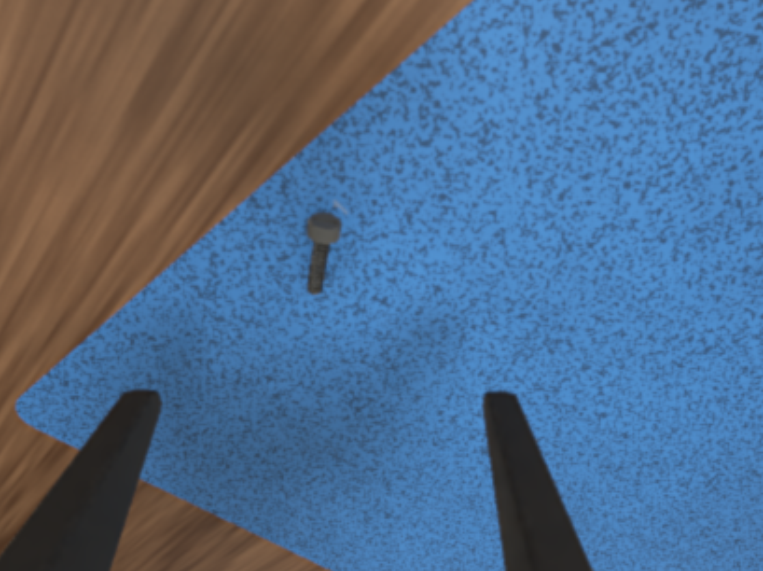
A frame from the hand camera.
Q: The spot at [174, 45], relative to the gripper: left side or right side?
A: left
Q: lateral delta fingertips to the spot at [482, 94]
A: right 3 centimeters
Q: In the approach direction, what's the distance between the fingertips and the bolt?
A: 3 centimeters
Q: Depth to the spot at [482, 94], please.
A: 10 centimeters
Q: Is the spot at [25, 122] inside 4.3 centimeters of the manipulator's finger tips? True or false?
A: false
Q: how much further does the gripper need to advance to be level with the spot at [174, 45]
A: 4 centimeters
